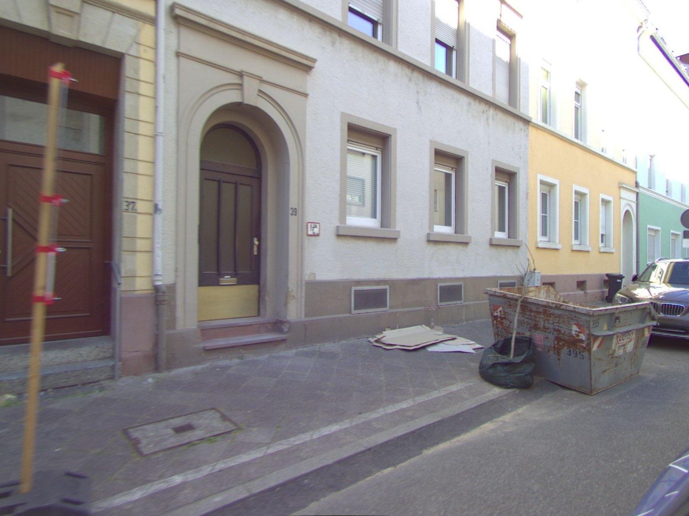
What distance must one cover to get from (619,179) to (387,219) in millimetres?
12273

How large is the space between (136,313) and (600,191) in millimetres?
14656

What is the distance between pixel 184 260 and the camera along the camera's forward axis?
5195 millimetres

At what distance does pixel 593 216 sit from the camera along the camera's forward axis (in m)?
14.0

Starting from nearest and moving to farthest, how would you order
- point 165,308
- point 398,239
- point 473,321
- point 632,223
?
point 165,308
point 398,239
point 473,321
point 632,223

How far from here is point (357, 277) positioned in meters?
7.01

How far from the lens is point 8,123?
4.57 m

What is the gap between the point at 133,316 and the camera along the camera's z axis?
476 centimetres

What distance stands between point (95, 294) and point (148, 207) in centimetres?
125

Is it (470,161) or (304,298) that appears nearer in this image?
(304,298)

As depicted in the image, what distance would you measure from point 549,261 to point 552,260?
0.76 ft

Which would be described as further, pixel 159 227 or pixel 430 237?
pixel 430 237

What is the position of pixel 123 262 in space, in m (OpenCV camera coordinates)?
(-2.46, 0.05, 4.73)

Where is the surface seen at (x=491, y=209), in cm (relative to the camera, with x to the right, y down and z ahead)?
(339, -108, 985)

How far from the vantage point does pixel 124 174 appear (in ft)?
15.5

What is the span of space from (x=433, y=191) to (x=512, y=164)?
8.06 ft

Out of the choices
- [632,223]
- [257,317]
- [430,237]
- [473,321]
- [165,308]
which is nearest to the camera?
[165,308]

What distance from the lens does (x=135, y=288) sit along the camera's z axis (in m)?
4.81

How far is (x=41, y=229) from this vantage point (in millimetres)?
4761

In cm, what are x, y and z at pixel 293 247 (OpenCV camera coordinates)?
(-75, -15, 622)

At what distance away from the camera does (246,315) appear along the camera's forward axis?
634 cm

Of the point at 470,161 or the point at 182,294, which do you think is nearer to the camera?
the point at 182,294

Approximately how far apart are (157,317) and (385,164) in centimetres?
463
